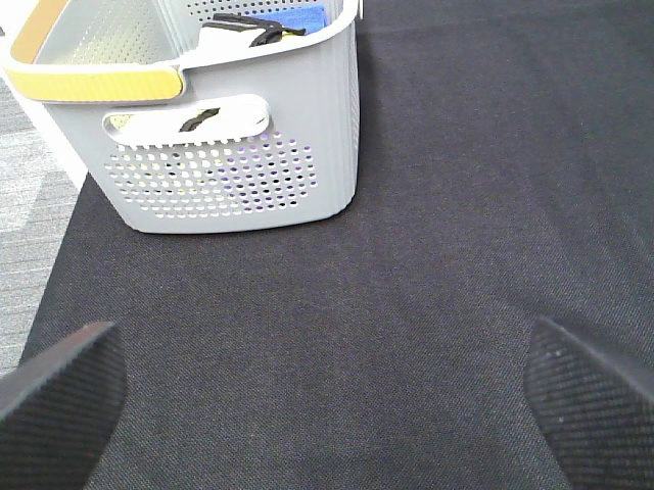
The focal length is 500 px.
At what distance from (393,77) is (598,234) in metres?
0.262

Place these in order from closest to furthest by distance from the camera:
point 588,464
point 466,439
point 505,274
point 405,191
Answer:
point 588,464 < point 466,439 < point 505,274 < point 405,191

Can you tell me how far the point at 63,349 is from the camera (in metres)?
0.097

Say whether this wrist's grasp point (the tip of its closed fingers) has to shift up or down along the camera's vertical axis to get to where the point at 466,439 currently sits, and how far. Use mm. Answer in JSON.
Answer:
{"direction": "down", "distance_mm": 97}

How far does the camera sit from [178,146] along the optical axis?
349mm

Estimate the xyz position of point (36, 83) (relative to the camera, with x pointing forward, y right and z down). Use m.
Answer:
(0.301, -0.171, -0.083)

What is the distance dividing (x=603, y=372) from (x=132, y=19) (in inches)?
20.20

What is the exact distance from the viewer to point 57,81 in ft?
0.983

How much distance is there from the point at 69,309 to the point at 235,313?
133 millimetres

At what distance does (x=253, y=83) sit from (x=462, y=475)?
26.0 cm

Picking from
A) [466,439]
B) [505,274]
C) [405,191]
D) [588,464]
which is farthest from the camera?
[405,191]

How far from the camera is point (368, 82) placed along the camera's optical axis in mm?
537

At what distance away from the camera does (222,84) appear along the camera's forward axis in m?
0.307

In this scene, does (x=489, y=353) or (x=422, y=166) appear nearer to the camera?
(x=489, y=353)

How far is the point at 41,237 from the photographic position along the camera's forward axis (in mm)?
1305

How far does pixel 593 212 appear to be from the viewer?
0.397 meters

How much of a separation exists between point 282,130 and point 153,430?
8.39 inches

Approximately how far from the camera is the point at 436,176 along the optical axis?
0.441 m

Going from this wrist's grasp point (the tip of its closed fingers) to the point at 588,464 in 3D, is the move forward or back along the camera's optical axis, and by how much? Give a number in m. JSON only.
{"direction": "back", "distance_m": 0.022}

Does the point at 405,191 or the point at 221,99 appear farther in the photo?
the point at 405,191

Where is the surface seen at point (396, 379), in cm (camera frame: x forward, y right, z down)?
(33.0, 4.7, 10.2)

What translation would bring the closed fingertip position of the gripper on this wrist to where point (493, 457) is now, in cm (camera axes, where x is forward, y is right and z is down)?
(17.4, 9.7, 10.5)

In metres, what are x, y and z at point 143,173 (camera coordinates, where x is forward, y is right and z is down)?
(0.366, -0.131, -0.036)

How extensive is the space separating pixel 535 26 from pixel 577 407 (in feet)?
1.845

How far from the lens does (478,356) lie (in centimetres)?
33.3

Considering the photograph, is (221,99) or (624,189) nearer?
(221,99)

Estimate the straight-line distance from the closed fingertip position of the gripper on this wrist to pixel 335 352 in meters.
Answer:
0.233
